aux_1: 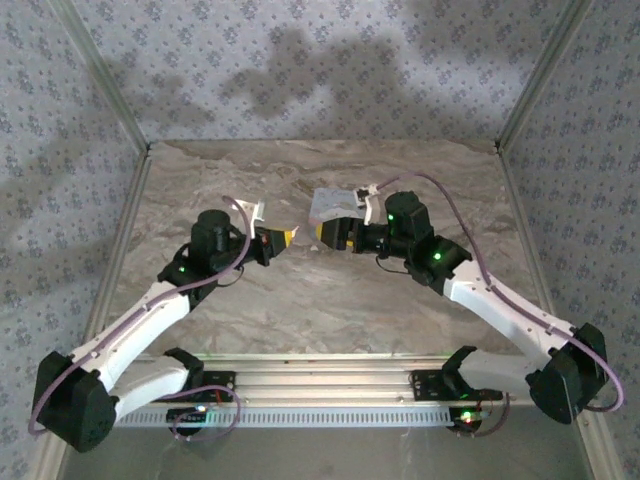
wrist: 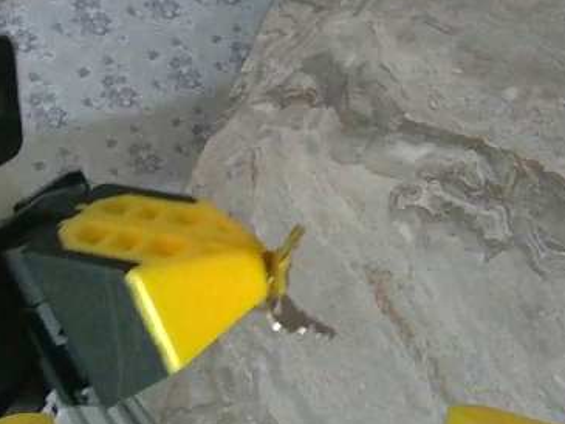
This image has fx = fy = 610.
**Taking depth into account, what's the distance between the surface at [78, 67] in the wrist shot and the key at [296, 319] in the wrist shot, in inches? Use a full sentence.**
The straight-line distance between the surface at [78, 67] in the wrist shot and the key at [296, 319] in the wrist shot is 15.3 inches.

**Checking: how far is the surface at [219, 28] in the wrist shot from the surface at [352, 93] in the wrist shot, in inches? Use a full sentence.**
The distance from the surface at [219, 28] in the wrist shot to the surface at [352, 93] in the wrist shot is 11.2 inches.

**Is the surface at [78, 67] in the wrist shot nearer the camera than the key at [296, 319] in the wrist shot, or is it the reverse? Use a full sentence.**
Between the key at [296, 319] in the wrist shot and the surface at [78, 67] in the wrist shot, the nearer to the camera turns out to be the key at [296, 319] in the wrist shot.

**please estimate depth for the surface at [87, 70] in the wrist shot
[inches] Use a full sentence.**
Measured from the camera, the surface at [87, 70] in the wrist shot is 26.3 inches away.

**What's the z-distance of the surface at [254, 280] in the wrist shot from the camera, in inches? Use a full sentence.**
The surface at [254, 280] in the wrist shot appears at a camera distance of 6.9 inches.

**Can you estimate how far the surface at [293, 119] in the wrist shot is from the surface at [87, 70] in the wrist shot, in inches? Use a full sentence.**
The distance from the surface at [87, 70] in the wrist shot to the surface at [293, 119] in the wrist shot is 10.0 inches.

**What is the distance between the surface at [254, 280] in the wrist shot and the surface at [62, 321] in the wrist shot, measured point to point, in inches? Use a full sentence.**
The real-world distance between the surface at [254, 280] in the wrist shot and the surface at [62, 321] in the wrist shot is approximately 2.3 inches.

